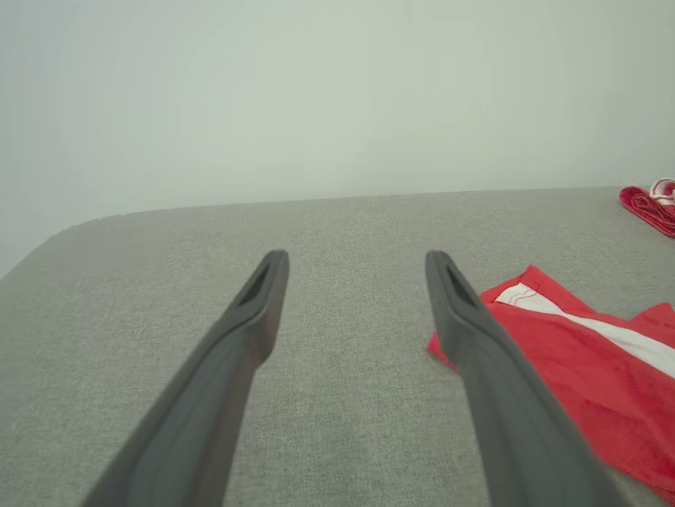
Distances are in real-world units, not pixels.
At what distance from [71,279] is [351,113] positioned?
43.0cm

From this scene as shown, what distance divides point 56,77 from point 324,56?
38.4 cm

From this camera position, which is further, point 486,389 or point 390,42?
point 390,42

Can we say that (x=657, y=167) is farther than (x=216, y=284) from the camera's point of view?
Yes

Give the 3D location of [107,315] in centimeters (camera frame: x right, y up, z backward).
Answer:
(-19.7, -5.3, -29.6)

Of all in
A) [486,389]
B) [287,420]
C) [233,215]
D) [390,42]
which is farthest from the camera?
[390,42]

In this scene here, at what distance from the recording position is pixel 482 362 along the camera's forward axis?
0.07 meters

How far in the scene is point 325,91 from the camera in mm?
519

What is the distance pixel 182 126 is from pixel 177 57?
98 millimetres

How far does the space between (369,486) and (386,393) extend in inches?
2.18

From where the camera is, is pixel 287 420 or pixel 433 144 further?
pixel 433 144

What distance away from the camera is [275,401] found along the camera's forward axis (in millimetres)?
229

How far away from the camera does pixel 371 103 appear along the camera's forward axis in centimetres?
53.6

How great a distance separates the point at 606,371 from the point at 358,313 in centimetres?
17.3

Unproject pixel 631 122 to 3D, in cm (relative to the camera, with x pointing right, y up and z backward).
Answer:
(54.5, 24.2, -59.7)

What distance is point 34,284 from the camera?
33.6 cm

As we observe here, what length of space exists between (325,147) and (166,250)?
31.1 cm

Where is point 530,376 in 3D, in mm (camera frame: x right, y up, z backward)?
(37, -24, -65)

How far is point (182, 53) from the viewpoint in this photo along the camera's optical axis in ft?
1.54

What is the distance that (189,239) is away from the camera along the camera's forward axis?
0.38 metres

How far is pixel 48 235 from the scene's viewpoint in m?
0.62

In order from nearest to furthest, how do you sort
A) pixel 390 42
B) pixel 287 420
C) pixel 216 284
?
pixel 287 420 < pixel 216 284 < pixel 390 42

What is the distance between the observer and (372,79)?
1.691 ft
